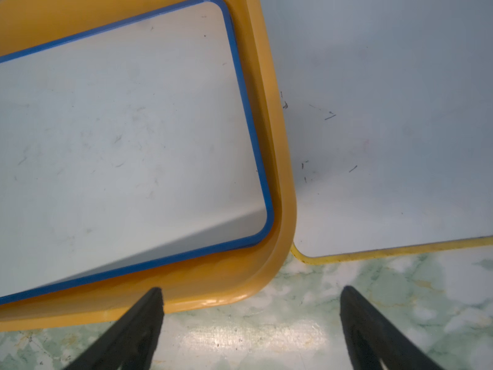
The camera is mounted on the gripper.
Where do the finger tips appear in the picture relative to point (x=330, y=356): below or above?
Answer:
Above.
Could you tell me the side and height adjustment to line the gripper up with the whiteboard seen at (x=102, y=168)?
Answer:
Left: 13.2 centimetres and up: 1.2 centimetres.
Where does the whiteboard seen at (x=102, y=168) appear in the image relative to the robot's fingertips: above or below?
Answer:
Above.
